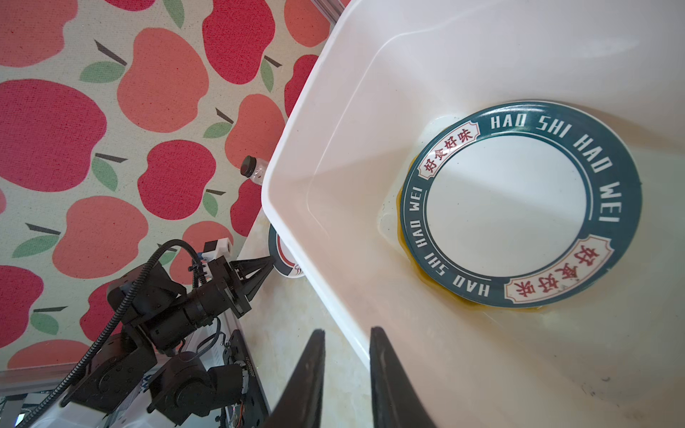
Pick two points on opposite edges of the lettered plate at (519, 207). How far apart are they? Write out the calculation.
True size ≈ 17.0 cm
Opposite edges: (490, 107), (551, 302)
Apparent size = √((551 - 490)² + (302 - 107)²) = 204 px
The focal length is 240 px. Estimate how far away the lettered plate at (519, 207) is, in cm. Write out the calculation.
Depth = focal length × true size / apparent size = 240 × 17.0 / 204 = 20.0 cm
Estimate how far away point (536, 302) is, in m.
0.186
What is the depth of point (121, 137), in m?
0.473
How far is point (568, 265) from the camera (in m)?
0.180
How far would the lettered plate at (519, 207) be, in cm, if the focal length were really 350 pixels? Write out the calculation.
Depth = focal length × true size / apparent size = 350 × 17.0 / 204 = 29.2 cm
